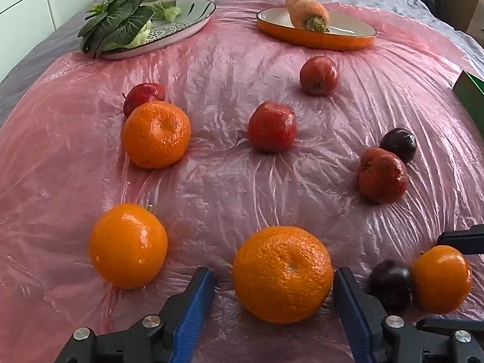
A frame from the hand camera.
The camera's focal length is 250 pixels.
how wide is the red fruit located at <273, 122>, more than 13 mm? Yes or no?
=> yes
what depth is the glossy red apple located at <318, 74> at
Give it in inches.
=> 6.9 in
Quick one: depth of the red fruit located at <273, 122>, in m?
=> 0.144 m
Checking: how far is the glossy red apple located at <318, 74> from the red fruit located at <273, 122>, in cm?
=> 7.3 cm
